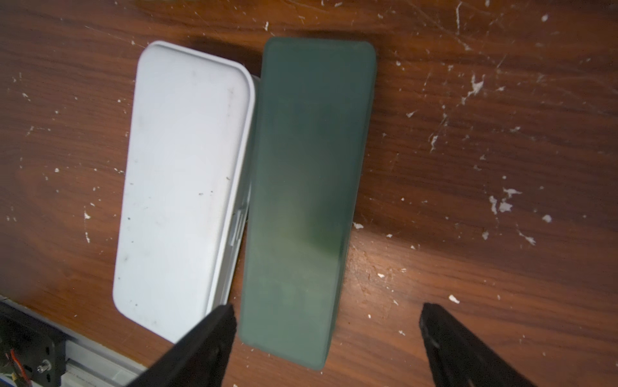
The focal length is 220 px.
Find the green case at (301, 194) in the image. Is the pale case at (184, 187) to the right or left of it?

left

Is the green case at (301, 194) too wide to grasp if the fingers open to 9 centimeters?

no

